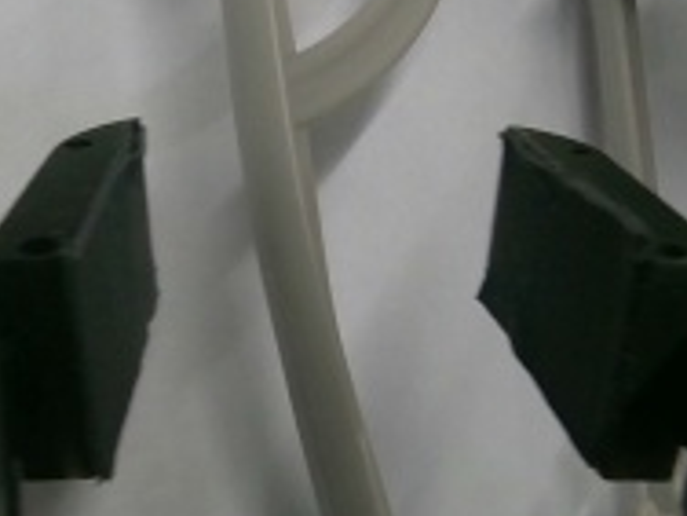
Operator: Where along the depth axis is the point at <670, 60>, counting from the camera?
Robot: 0.200 meters
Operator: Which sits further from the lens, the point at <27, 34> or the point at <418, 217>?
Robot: the point at <418, 217>
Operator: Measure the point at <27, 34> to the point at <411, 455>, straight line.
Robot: 0.092 meters
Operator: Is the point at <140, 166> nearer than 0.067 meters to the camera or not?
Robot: no
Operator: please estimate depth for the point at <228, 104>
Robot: 0.135 meters
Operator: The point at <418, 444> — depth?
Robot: 0.136 meters
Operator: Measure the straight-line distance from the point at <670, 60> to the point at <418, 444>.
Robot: 0.122 meters
